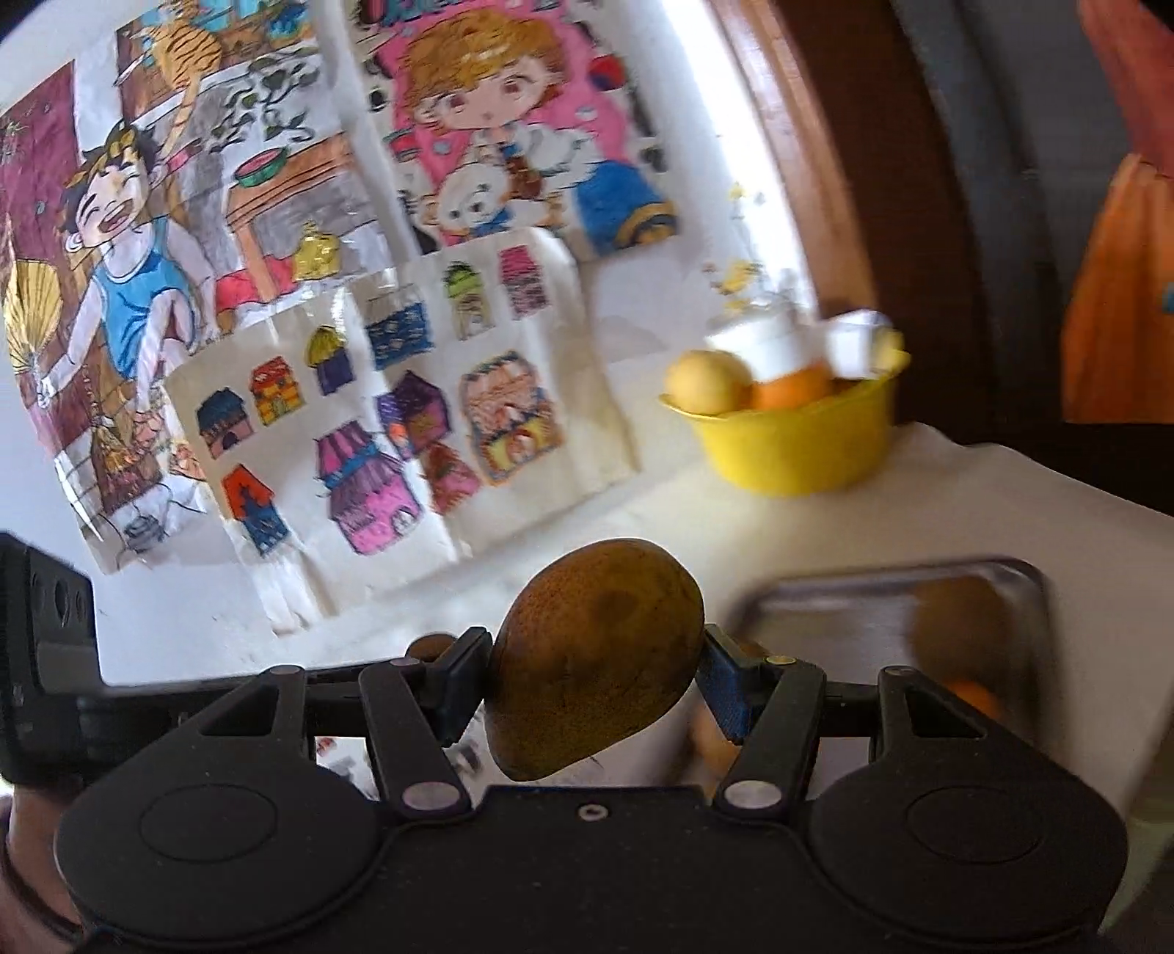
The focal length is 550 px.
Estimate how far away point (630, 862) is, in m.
0.047
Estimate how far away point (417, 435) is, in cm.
44.1
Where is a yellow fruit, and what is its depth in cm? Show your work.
Location: (709, 381)
Endpoints: (665, 379), (752, 386)
Apparent size = sqrt((752 - 665)^2 + (386 - 379)^2) = 87 px
Actual size: about 6.8 cm
Distance from the camera = focal length * actual size / apparent size = 550 * 6.8 / 87 = 43.0 cm
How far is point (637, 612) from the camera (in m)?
0.113
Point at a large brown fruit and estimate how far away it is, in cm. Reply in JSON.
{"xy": [596, 653], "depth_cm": 11.0}
